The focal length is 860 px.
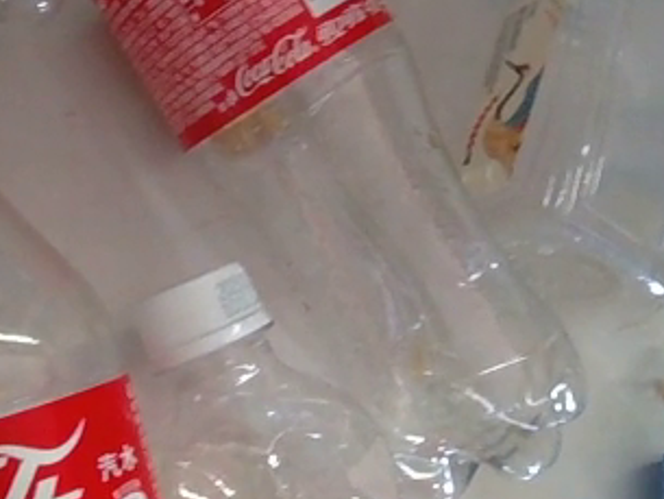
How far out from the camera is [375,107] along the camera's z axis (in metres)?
0.208

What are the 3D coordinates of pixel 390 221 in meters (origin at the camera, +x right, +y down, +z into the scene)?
(0.014, -0.006, 0.213)

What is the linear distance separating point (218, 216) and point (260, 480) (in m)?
0.078

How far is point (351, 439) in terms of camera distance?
205 mm

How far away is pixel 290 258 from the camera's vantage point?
0.220 metres

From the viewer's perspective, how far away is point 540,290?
0.873 feet

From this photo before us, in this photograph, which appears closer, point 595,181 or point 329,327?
point 329,327

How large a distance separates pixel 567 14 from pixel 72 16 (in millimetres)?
143

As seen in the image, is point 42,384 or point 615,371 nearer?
point 42,384

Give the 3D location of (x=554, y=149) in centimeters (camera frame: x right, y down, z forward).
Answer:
(5.9, -2.7, 24.5)

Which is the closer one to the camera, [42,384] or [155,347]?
[42,384]

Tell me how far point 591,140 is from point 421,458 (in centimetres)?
9.8

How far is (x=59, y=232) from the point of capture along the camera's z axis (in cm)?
21.9

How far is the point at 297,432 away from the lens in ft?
0.664

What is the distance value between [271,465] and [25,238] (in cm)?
7.7

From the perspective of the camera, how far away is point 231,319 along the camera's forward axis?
0.644ft

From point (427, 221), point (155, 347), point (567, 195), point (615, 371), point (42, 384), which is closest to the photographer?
point (42, 384)

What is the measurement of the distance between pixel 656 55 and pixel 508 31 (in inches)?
1.74

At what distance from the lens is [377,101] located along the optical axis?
20.8cm

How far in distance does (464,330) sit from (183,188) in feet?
0.282

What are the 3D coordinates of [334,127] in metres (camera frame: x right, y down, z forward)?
(0.000, -0.028, 0.205)

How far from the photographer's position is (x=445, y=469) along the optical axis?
0.225m

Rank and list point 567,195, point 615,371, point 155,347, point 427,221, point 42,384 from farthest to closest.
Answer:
1. point 615,371
2. point 567,195
3. point 427,221
4. point 155,347
5. point 42,384
